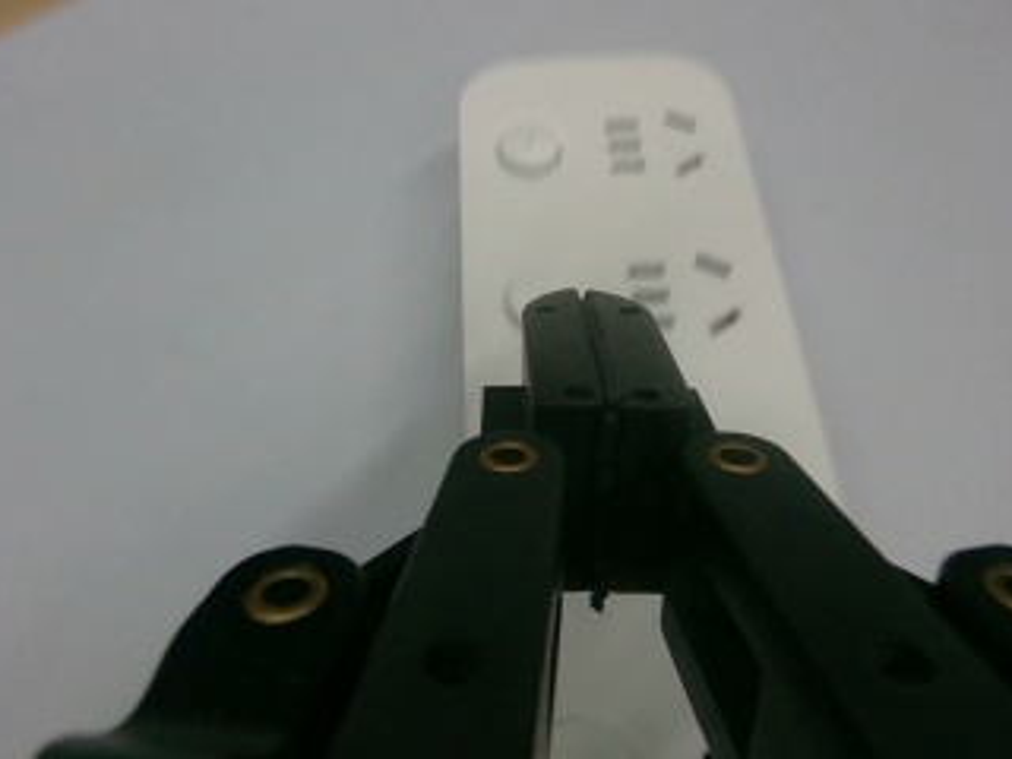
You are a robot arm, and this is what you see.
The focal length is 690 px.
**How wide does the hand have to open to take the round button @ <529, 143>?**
approximately 1.5 cm

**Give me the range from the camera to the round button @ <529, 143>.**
approximately 16.4 cm

